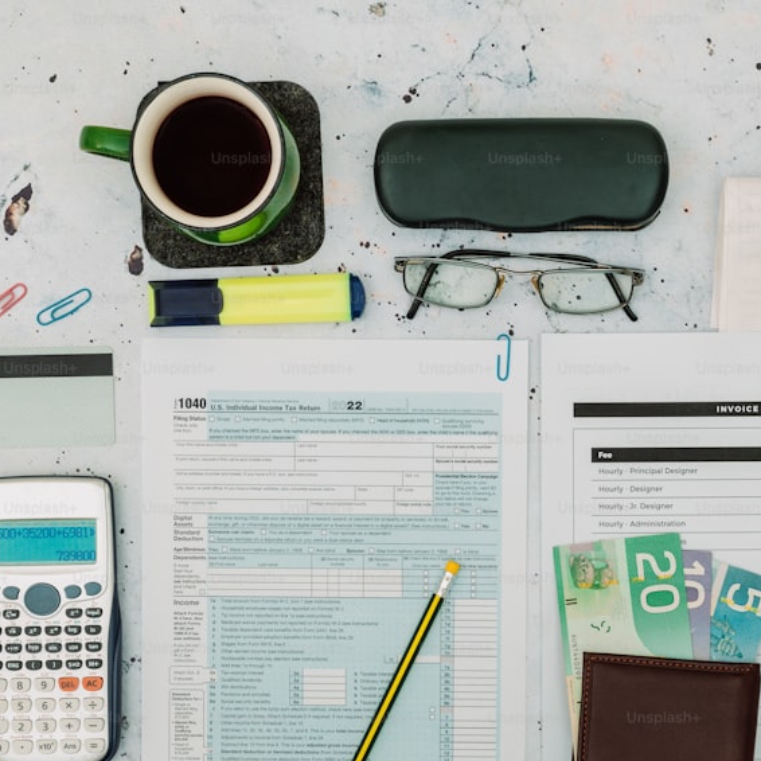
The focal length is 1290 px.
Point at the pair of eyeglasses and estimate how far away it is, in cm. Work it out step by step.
Position in the image: (490, 278)
Edge pixels: (398, 270), (643, 281)
Span in pixels = sqrt((643 - 398)^2 + (281 - 270)^2) = 245 px
True span: about 13.4 cm
Depth = focal length * true span / span in pixels = 1290 * 13.4 / 245 = 70.6 cm
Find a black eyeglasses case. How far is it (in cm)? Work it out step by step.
Position in the image: (522, 175)
Edge pixels: (374, 172), (667, 175)
Span in pixels = sqrt((667 - 374)^2 + (175 - 172)^2) = 293 px
True span: about 15.6 cm
Depth = focal length * true span / span in pixels = 1290 * 15.6 / 293 = 68.7 cm
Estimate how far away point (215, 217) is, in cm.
67.2
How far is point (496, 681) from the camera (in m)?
0.71
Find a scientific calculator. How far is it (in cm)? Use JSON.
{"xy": [46, 624], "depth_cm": 70.2}
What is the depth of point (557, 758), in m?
0.71
